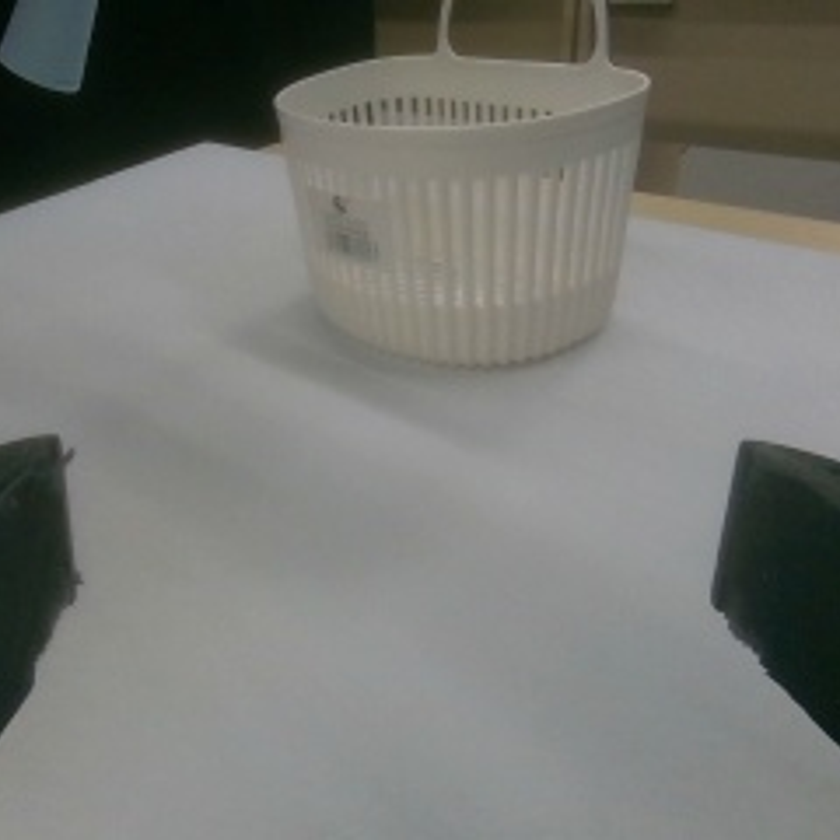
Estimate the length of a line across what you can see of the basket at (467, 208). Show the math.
Actual span ≈ 13.7 cm
Edge pixels: (292, 183), (631, 183)
Apparent span = 631 - 292 = 339 px
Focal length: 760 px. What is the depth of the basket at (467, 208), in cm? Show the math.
Depth = focal length · actual span / apparent span = 760 · 13.7 / 339 = 30.7 cm
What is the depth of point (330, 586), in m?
0.233
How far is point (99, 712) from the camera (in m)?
0.203
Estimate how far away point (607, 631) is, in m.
0.209
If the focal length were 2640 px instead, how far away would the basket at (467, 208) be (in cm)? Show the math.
Depth = focal length · actual span / apparent span = 2640 · 13.7 / 339 = 106.7 cm
